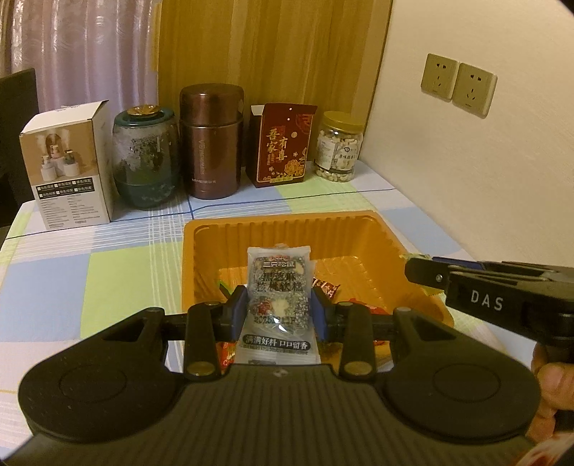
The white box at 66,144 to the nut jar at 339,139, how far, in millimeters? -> 493 millimeters
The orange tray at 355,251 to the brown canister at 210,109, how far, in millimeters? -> 313 millimeters
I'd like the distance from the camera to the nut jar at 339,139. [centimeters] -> 52.3 centimeters
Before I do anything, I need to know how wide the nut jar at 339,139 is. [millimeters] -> 92 millimeters
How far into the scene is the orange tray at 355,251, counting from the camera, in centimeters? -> 38.9 centimeters
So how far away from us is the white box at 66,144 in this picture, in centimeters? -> 27.5 centimeters
